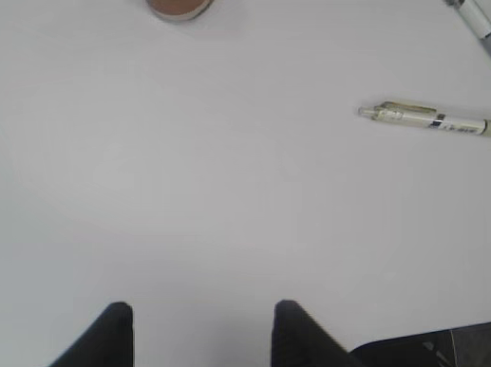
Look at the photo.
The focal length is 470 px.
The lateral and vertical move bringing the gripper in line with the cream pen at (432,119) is 0.174 metres to the right and 0.011 metres up.
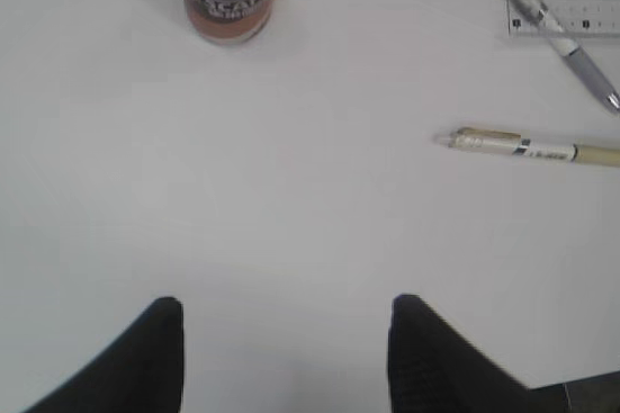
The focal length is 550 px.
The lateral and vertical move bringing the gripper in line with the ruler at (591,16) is 0.215 metres to the right and 0.046 metres up.
